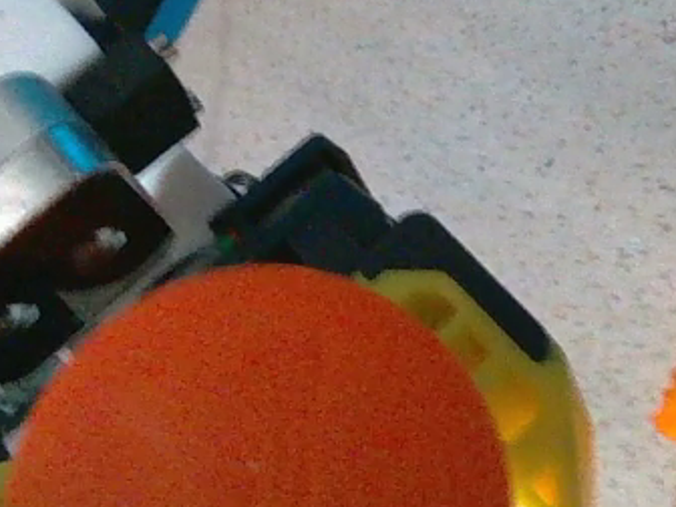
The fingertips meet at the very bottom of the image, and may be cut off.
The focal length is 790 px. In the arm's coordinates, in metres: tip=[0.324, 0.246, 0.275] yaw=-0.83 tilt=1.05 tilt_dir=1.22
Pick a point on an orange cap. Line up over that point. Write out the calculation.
Orange cap: pixel (258, 491)
Spot straight below the gripper: (372, 499)
Error right in the picture ≈ 0.009 m (measured parallel to the ground, though from here the point appears left of the landing spot)
Error up in the picture ≈ -0.001 m
Picture right, in the arm's axes = (cos(yaw), sin(yaw)) = (cos(-0.83), sin(-0.83)) = (0.675, -0.738)
Picture up, in the arm's axes = (-sin(yaw), cos(yaw)) = (0.738, 0.675)
Move = error right × picture right + error up × picture up = 0.009 × (0.675, -0.738) + (-0.001) × (0.738, 0.675) = (0.005, -0.007) m
Target = tip + move = (0.324, 0.246) + (0.005, -0.007) = (0.329, 0.239) m
Length of the move = √(0.005² + (-0.007)²) = 0.009 m
Lined up before the move (within 0.02 m)? 0.009 < 0.02, so yes
